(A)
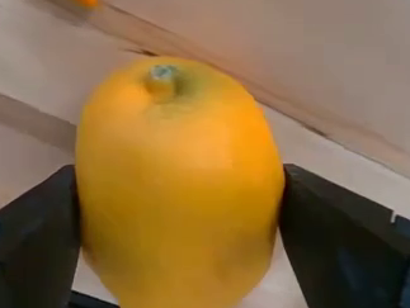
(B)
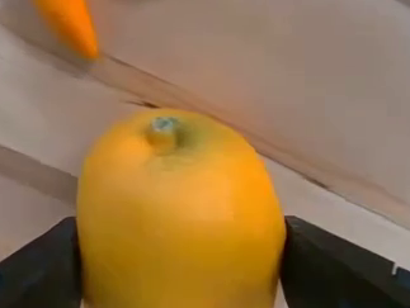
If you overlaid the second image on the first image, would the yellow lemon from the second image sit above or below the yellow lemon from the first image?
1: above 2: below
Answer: 2
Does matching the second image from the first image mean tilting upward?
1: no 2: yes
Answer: 2
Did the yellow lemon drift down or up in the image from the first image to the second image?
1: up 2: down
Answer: 2
